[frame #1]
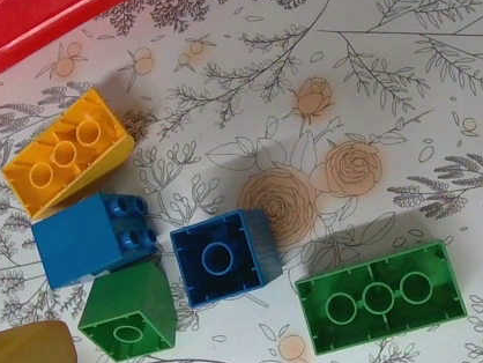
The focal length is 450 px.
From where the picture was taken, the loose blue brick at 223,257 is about 18.9 cm away.
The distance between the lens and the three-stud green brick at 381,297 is 18.6 cm.
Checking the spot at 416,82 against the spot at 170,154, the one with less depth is the spot at 416,82.
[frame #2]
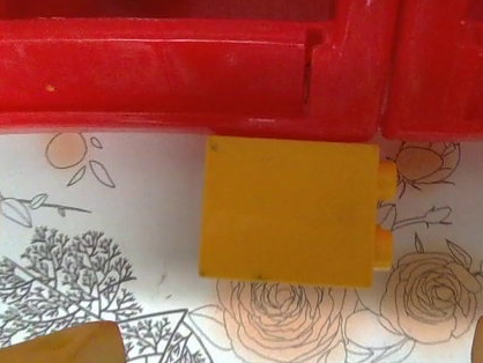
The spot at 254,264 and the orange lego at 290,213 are 1.4 cm apart.
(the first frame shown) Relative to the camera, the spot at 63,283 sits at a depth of 21.2 cm.
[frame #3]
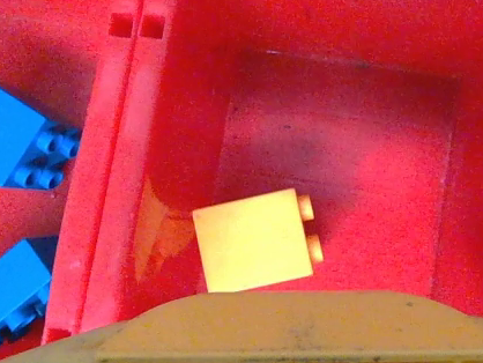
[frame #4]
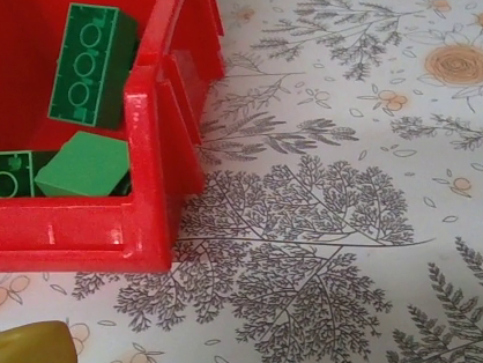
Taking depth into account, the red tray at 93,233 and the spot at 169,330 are 4.8 cm apart.
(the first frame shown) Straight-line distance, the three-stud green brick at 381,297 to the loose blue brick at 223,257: 6.9 cm.
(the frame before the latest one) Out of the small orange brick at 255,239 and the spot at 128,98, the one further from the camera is the small orange brick at 255,239.
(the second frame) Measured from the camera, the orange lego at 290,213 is 9.8 cm away.
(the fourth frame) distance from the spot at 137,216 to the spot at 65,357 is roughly 7.5 cm
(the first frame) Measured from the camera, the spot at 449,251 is 19.4 cm away.
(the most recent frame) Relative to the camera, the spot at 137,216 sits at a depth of 16.8 cm.
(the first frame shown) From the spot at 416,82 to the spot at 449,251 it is 7.9 cm.
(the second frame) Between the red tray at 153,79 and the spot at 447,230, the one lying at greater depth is the spot at 447,230.
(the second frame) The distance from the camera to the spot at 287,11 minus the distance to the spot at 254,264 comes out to 2.8 cm.
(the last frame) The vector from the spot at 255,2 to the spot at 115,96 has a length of 14.6 cm.
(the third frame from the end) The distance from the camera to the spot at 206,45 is 8.9 cm.
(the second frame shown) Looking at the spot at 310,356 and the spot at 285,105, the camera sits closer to the spot at 285,105.
